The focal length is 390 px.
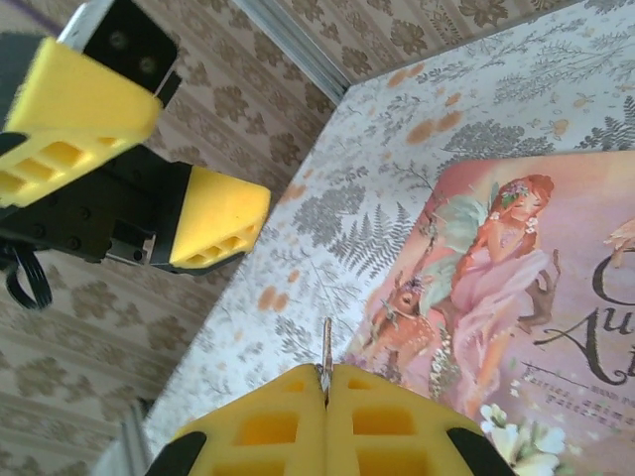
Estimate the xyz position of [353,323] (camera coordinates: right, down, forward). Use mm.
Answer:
(34, 88, 396)

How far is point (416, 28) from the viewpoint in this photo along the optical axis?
1.992 feet

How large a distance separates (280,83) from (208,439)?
0.794 metres

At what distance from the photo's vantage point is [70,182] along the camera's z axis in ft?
0.574

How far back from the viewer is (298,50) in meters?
0.763

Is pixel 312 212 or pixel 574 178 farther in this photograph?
pixel 312 212

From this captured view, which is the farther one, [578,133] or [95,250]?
[578,133]

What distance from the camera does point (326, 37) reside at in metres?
0.734

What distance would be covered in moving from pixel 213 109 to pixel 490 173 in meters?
0.589

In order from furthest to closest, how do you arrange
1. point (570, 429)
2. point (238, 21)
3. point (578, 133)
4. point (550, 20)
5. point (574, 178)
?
point (238, 21) > point (550, 20) > point (578, 133) > point (574, 178) > point (570, 429)

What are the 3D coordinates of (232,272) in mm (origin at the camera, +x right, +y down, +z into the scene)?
(-172, 68, 762)

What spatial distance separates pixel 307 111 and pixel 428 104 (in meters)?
0.352

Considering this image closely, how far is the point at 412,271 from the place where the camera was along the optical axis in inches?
9.98

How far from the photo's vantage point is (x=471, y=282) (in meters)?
0.218

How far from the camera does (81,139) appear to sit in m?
0.116

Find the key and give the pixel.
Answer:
(326, 343)

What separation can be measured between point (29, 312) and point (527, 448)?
0.700m

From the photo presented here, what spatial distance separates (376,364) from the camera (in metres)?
0.234
